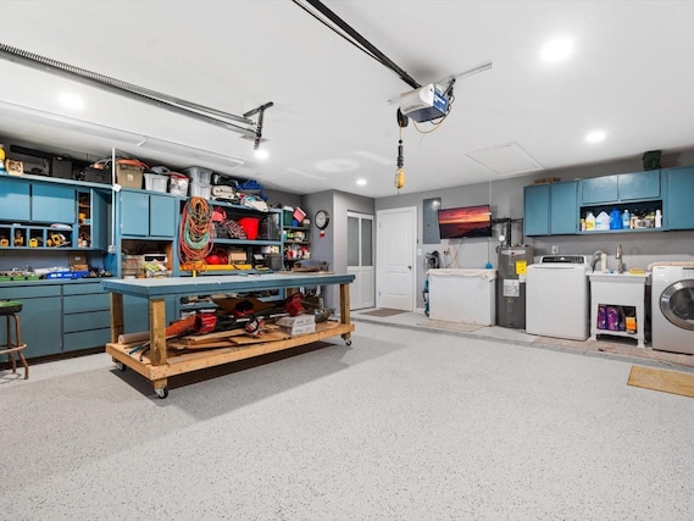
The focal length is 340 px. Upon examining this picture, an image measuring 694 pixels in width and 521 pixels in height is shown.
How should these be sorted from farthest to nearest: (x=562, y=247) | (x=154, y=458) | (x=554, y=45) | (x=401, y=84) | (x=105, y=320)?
(x=562, y=247), (x=105, y=320), (x=401, y=84), (x=554, y=45), (x=154, y=458)

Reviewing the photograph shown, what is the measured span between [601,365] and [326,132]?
386 centimetres

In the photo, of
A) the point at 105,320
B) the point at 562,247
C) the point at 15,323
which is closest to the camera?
the point at 15,323

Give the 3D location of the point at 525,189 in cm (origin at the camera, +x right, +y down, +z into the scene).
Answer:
(285, -113, 547)

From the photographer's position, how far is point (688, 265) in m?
3.95

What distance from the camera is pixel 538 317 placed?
4.94 metres

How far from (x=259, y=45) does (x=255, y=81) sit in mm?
474

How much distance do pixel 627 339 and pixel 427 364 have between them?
10.4 ft

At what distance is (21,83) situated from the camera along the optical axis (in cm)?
271

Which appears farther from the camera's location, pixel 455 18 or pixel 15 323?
pixel 15 323

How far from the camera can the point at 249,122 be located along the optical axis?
3.41 m

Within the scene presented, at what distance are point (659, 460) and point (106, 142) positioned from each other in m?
5.67

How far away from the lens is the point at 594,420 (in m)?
2.33

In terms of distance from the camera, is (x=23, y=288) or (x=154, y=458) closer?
(x=154, y=458)

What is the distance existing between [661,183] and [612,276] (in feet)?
4.44

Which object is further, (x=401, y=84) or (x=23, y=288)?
(x=23, y=288)

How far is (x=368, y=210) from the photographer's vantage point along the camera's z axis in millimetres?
7688

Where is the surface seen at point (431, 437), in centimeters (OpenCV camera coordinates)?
(52, 109, 209)

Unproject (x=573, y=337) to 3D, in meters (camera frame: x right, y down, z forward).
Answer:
(3.09, 1.05, 4.67)

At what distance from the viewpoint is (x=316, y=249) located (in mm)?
6992

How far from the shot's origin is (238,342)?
3.14 m

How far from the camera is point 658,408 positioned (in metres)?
2.53

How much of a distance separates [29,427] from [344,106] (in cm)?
343
